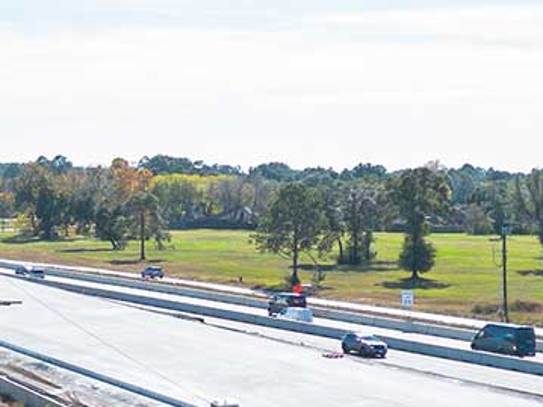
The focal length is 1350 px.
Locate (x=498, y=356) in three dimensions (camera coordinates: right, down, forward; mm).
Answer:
(10122, 6953, 63889)

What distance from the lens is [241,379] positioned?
2255 inches

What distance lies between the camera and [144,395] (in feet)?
173

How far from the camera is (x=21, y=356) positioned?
6297 cm

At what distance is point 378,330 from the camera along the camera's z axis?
76.1 metres

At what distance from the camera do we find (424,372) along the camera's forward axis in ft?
197

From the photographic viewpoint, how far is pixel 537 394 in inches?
2155

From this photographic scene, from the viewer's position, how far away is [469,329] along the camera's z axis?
76.7 m

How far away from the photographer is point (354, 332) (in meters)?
74.7

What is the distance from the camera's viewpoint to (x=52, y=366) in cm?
6009

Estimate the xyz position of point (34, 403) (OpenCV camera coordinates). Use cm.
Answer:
(-899, 762, 5063)

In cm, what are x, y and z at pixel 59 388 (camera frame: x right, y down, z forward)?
(-865, 759, 5475)

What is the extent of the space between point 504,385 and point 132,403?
51.5ft
